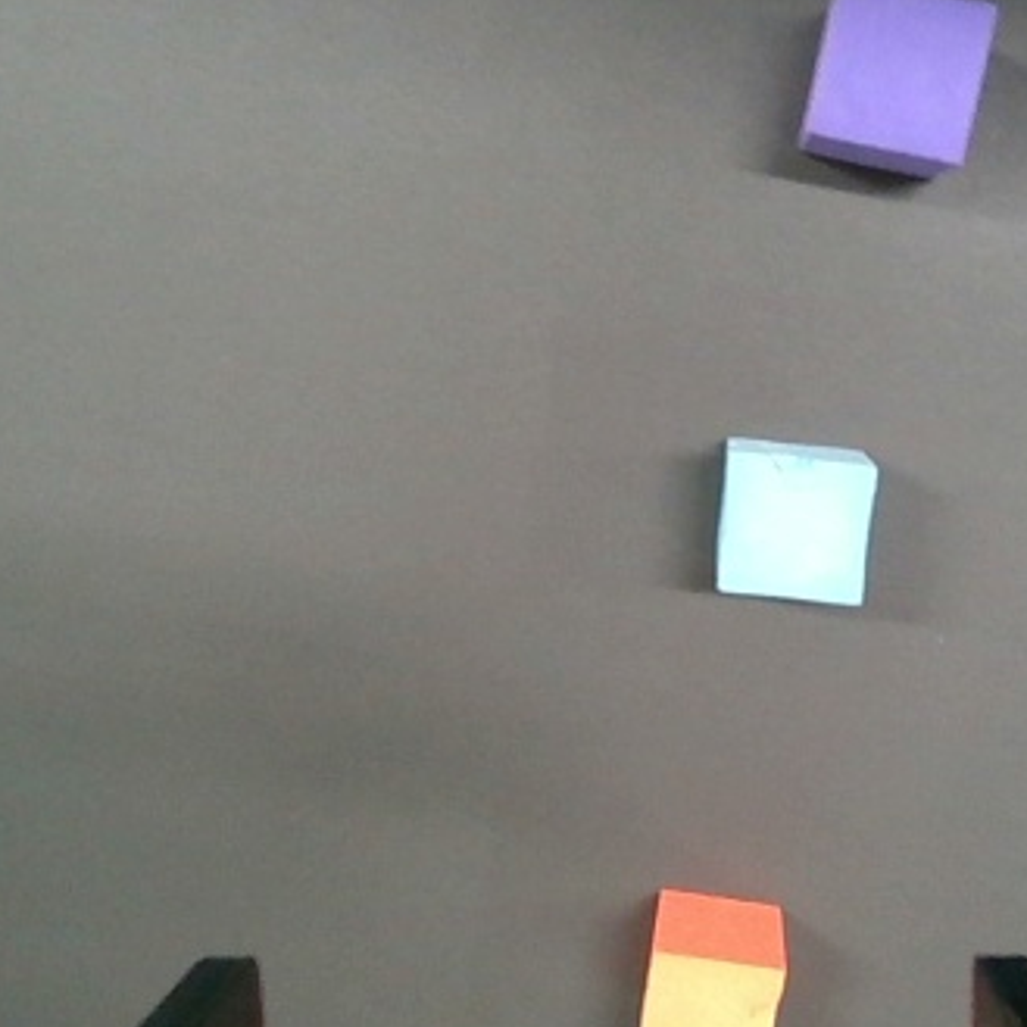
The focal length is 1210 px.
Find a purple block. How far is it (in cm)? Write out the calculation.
Location: (897, 73)
Edges: (814, 60), (979, 98)
Size in pixels = √((979 − 814)² + (98 − 60)²) = 169 px
Actual size ≈ 6.6 cm
Depth = focal length × actual size / size in pixels = 1210 × 6.6 / 169 = 47.3 cm
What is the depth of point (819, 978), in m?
0.606
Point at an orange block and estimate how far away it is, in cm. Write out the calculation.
Location: (710, 987)
Edges: (643, 980), (782, 999)
Size in pixels = √((782 − 643)² + (999 − 980)²) = 140 px
Actual size ≈ 6.4 cm
Depth = focal length × actual size / size in pixels = 1210 × 6.4 / 140 = 55.3 cm
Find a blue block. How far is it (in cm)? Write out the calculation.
Location: (797, 519)
Edges: (787, 602), (803, 443)
Size in pixels = √((803 − 787)² + (602 − 443)²) = 160 px
Actual size ≈ 6.7 cm
Depth = focal length × actual size / size in pixels = 1210 × 6.7 / 160 = 50.7 cm
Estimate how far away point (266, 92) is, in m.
0.530
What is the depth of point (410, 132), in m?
0.531
